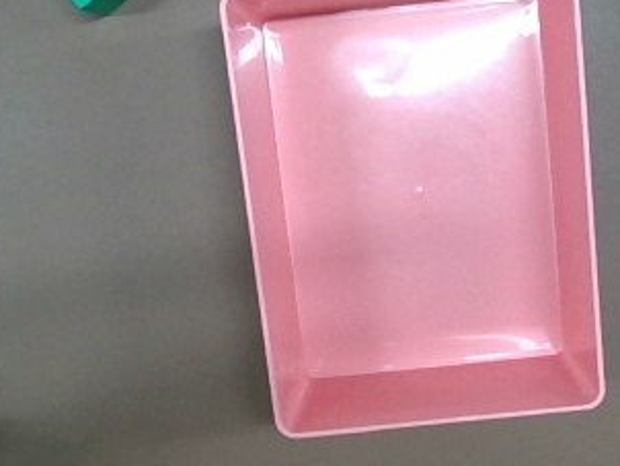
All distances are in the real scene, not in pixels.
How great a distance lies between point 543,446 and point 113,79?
1.543ft

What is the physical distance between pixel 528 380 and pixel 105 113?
40.0cm

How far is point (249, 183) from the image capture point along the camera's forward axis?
0.580m

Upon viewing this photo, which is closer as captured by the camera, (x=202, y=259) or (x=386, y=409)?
(x=386, y=409)

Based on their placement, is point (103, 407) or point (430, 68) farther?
point (103, 407)

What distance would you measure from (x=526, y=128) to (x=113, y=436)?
438mm

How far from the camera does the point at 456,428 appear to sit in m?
0.672

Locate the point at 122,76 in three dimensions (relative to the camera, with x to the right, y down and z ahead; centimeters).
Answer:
(-14.8, -12.5, 65.9)

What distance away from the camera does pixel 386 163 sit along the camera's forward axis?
642 millimetres

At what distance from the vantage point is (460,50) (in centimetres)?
62.0

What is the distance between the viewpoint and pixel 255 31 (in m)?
0.622

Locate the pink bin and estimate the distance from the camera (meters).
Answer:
[584, 183], 0.547 meters

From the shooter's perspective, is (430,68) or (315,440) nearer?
(430,68)

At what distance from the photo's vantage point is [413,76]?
62.8 cm

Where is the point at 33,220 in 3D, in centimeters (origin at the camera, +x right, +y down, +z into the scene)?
(-22.6, -1.0, 68.8)

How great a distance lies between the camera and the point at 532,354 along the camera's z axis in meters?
0.650

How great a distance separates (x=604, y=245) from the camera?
0.630 meters

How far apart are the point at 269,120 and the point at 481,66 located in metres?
0.173
